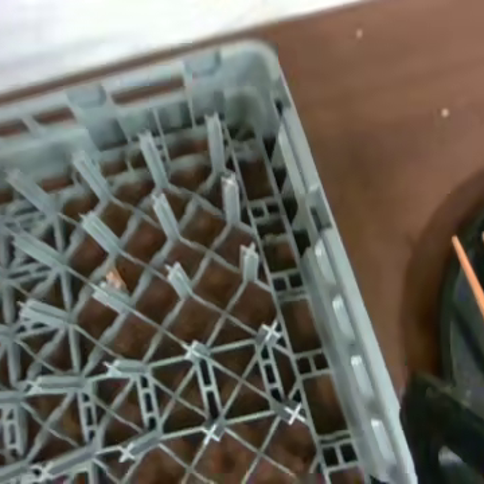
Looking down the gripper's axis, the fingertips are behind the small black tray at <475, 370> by 7.4 inches.
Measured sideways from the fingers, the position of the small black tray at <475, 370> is 8.7 inches right.
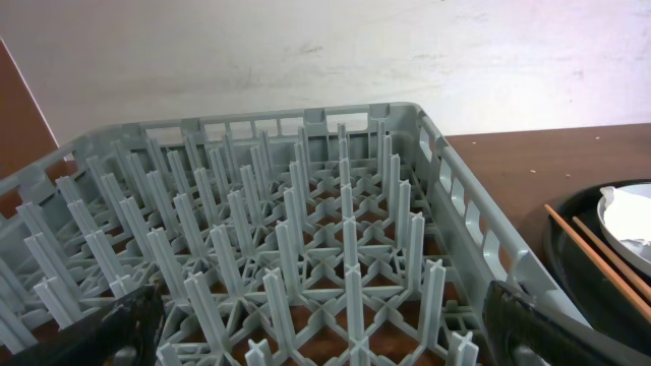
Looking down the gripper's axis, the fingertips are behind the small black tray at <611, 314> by 4.8 inches.
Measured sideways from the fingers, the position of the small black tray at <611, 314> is 9.1 inches right.
